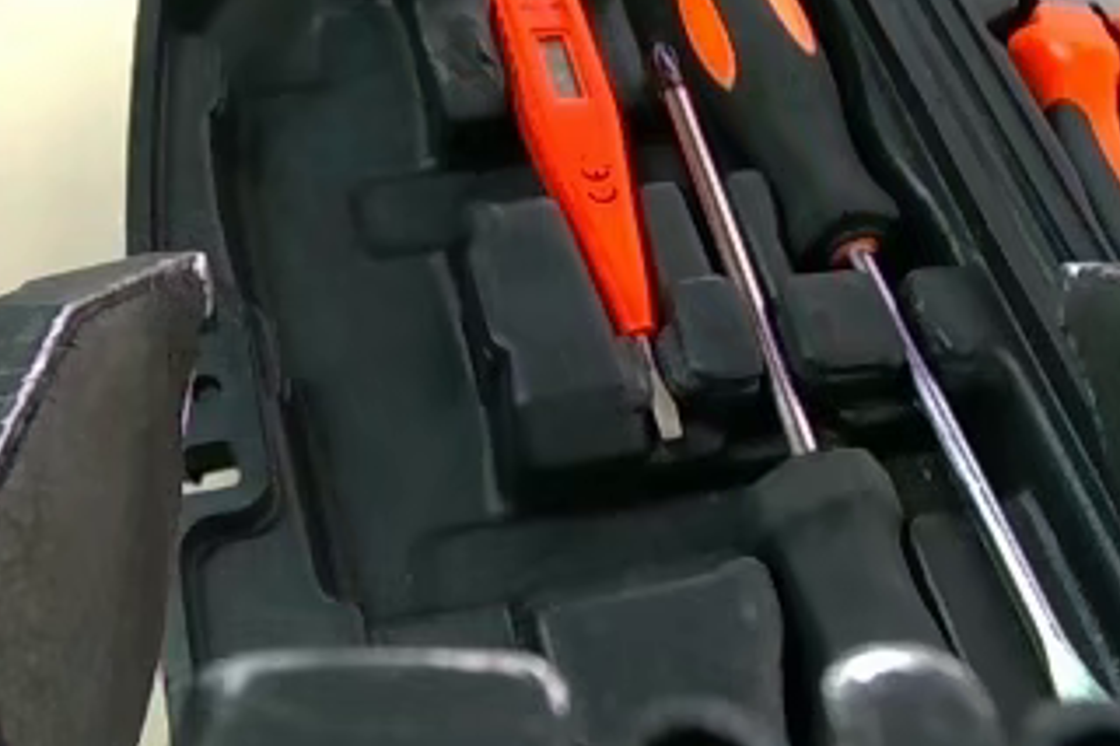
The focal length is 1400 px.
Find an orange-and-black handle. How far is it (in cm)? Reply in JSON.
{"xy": [757, 71], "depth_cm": 25.6}
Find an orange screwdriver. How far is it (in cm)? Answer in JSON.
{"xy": [554, 75], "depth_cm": 25.7}
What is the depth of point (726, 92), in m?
0.259
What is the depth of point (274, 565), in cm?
19.5
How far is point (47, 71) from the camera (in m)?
0.284
